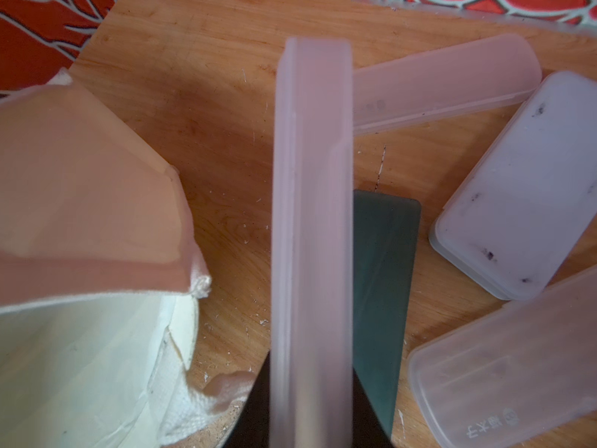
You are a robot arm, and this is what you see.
- farthest of the point at (481, 92) and the point at (422, 369): point at (481, 92)
- depth excess of the point at (159, 136) over the point at (474, 397) (cm): 16
- the point at (399, 247) depth (cm): 23
- the point at (492, 93) camera depth (cm): 25
- the point at (225, 248) z-depth (cm): 29
- distance between the point at (474, 397) and the point at (159, 136) (cm): 44
